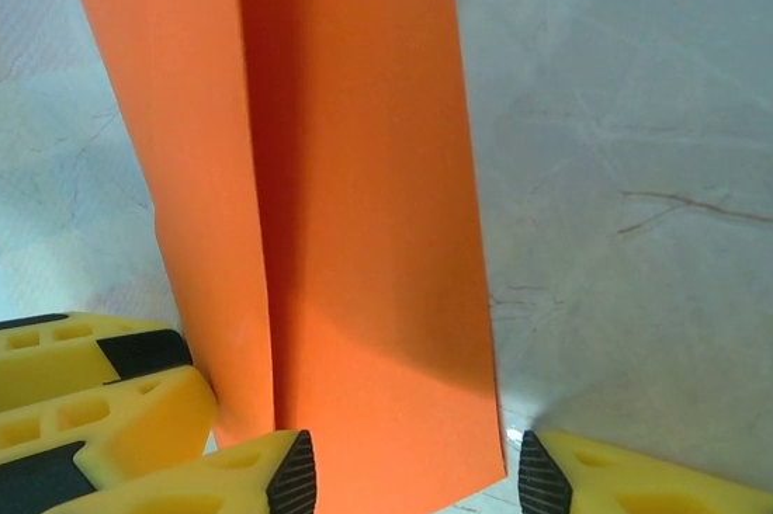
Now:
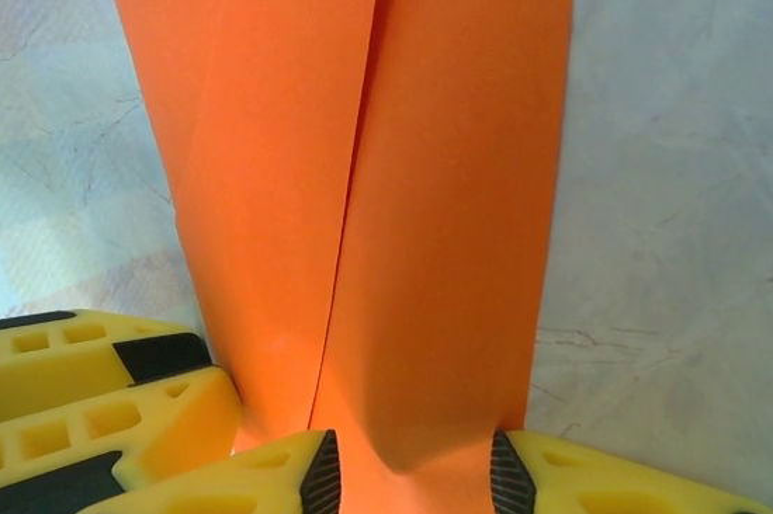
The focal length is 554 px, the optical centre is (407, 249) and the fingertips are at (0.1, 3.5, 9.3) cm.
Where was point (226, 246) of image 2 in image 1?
[196, 244]
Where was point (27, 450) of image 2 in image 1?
[0, 440]
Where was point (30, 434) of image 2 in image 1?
[5, 427]
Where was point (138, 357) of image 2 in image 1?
[120, 352]
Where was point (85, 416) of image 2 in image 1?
[58, 410]
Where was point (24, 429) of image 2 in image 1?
[1, 422]
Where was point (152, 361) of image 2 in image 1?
[133, 356]
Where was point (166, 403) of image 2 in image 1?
[135, 399]
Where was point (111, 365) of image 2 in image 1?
[95, 359]
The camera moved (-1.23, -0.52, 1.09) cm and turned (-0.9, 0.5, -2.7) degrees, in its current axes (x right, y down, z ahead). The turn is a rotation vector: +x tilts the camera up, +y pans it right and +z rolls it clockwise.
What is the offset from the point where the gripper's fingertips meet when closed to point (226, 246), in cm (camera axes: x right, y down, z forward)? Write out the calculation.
In image 1: (196, 244)
Lens distortion: small
Without the rotation = (196, 244) rotated by (0.9, -0.5, 2.7) degrees = (191, 225)
Shift in x = 191 - 226 = -35 px
Pixels from centre = 191 - 407 = -216 px
Depth = (focal length * move right - pixels from centre * move ahead) / shift = (554 * (-1.23) - (-216) * 1.09) / (-35) = (-681.42 - (-235.44)) / (-35) = -445.98 / (-35) = 12.7 cm
Right of the camera = (x - centre x) * depth / focal length = (226 - 407) * 12.7 / 554 = -4.1 cm
Down from the camera = (y - centre y) * depth / focal length = (246 - 249) * 12.7 / 554 = -0.1 cm
From the fingertips = (right, down, depth) - fingertips = (-4.1, -0.1, 12.7) - (0.1, 3.5, 9.3) = (-4.2, -3.6, 3.4) cm
Between the fingers? no
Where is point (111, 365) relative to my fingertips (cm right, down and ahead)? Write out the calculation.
In image 1: (95, 359)
Lens distortion: small
Without the rotation = (95, 359) rotated by (0.9, -0.5, 2.7) degrees = (85, 336)
Shift in y = 336 - 365 = -29 px
Pixels from centre = 336 - 249 = 87 px
Depth = (focal length * move down - pixels from centre * move ahead) / shift = (554 * (-0.52) - 87 * 1.09) / (-29) = (-288.08 - 94.83) / (-29) = -382.91 / (-29) = 13.2 cm
Right of the camera = (x - centre x) * depth / focal length = (111 - 407) * 13.2 / 554 = -7.1 cm
Down from the camera = (y - centre y) * depth / focal length = (365 - 249) * 13.2 / 554 = 2.8 cm
From the fingertips = (right, down, depth) - fingertips = (-7.1, 2.8, 13.2) - (0.1, 3.5, 9.3) = (-7.2, -0.7, 3.9) cm
Between the fingers? no
